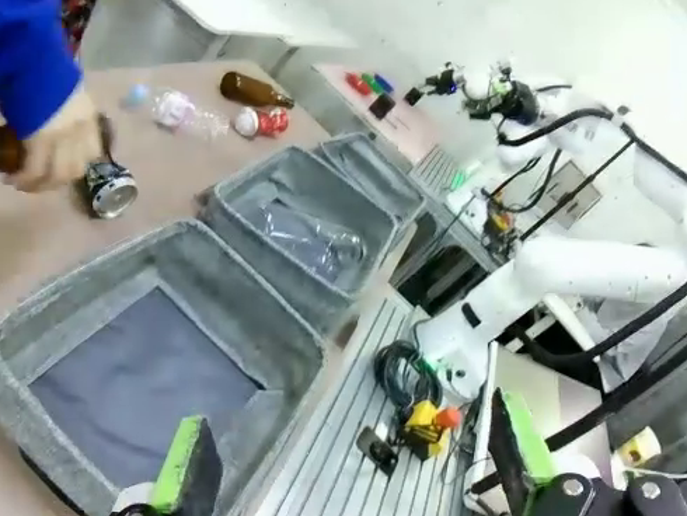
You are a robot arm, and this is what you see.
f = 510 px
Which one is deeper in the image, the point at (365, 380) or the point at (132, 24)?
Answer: the point at (132, 24)
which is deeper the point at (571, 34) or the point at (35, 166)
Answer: the point at (571, 34)
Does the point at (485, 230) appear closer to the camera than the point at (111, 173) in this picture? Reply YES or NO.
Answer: NO
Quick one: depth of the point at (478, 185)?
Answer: 2.22 metres
